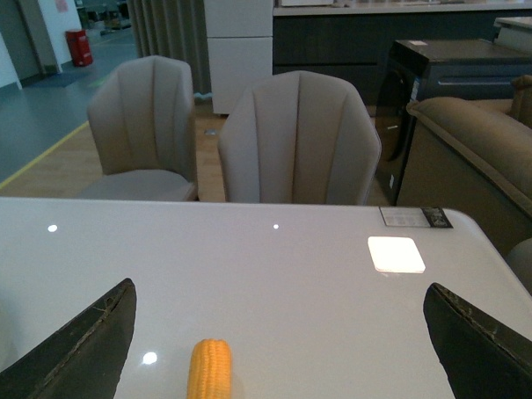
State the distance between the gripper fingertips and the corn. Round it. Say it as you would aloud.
Thirty-two centimetres.
